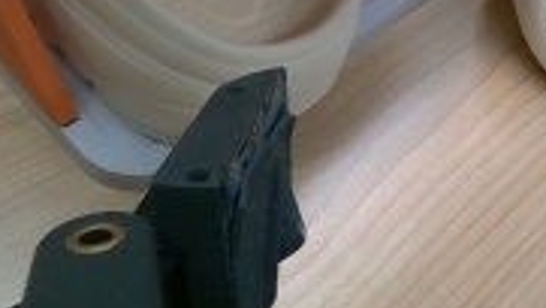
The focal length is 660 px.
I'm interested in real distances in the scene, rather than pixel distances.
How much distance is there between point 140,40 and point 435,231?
0.402 feet

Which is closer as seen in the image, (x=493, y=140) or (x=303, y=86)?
(x=303, y=86)

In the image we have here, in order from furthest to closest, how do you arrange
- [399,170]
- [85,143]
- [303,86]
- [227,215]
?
[399,170] > [85,143] > [303,86] > [227,215]

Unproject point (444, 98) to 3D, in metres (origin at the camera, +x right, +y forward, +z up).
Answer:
(0.071, 0.263, 0.023)

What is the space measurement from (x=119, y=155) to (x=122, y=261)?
15.1 cm

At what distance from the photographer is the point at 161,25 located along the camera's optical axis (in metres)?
0.18

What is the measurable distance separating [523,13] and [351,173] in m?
0.10

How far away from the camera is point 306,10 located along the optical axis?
21.1 cm

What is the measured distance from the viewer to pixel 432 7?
0.930 feet

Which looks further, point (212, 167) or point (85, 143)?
point (85, 143)

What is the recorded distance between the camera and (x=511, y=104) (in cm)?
26.7

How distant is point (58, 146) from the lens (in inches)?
8.94

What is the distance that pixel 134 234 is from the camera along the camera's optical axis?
0.240 ft

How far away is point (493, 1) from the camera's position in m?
0.29

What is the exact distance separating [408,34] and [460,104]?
0.124 feet

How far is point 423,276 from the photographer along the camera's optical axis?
8.95 inches

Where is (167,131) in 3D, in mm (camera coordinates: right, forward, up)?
(-31, 211, 7)

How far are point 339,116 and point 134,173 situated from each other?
79 millimetres

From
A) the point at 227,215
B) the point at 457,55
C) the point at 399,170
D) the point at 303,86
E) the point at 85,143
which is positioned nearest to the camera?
the point at 227,215

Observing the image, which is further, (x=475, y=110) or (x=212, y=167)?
(x=475, y=110)

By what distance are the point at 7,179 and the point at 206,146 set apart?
0.510ft

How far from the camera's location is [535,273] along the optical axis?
0.23m

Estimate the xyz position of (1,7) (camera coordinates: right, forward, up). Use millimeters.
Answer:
(-73, 192, 41)
